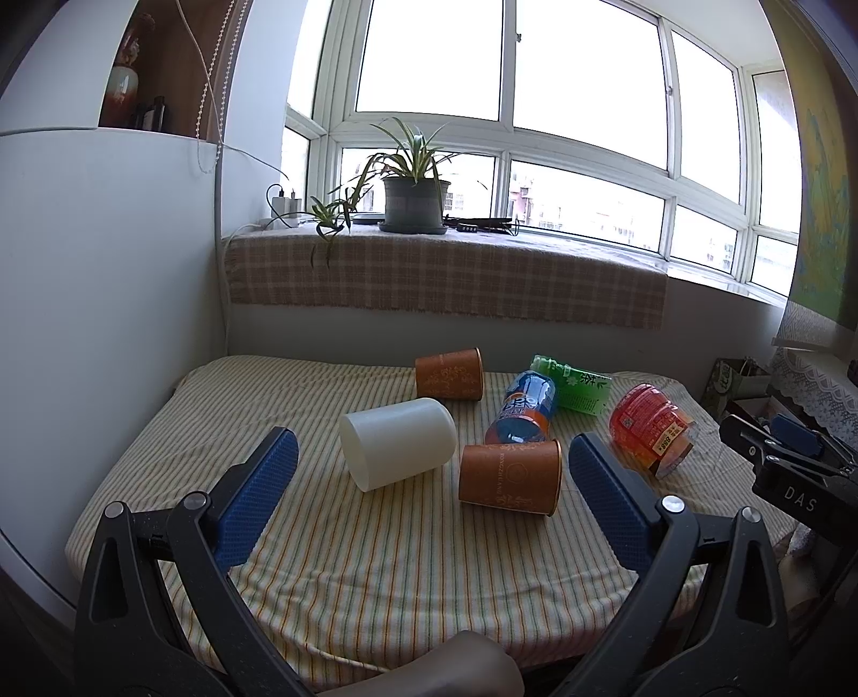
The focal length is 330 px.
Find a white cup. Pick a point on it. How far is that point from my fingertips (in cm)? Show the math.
Where the fingertips would meet: at (429, 425), depth ≈ 13.1 cm
White cup: at (398, 451), depth ≈ 26.6 cm
Forward = object depth - fingertip depth = 26.6 - 13.1 = 13.5 cm
Right of the fingertips ≈ -2.6 cm
Down from the fingertips ≈ 5.9 cm
Straight-line distance = √(forward² + right² + down²) = √(13.5² + (-2.6)² + 5.9²) = 15.0 cm
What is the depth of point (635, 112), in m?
1.06
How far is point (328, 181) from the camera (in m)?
1.14
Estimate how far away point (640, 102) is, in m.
1.03
